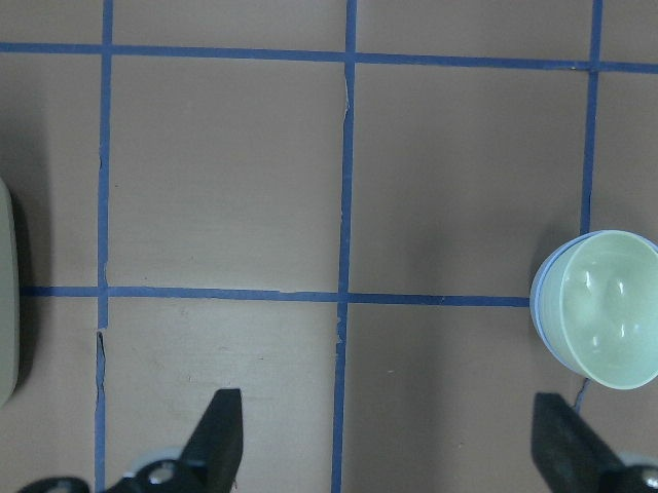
Along the viewing direction, how far away is the green bowl? Round it.

47 centimeters

From the camera, how far is the spot at [227, 134]? Round it.

48 centimeters

Could you estimate how far the spot at [279, 301] is from the camera? Round it.

48 centimeters

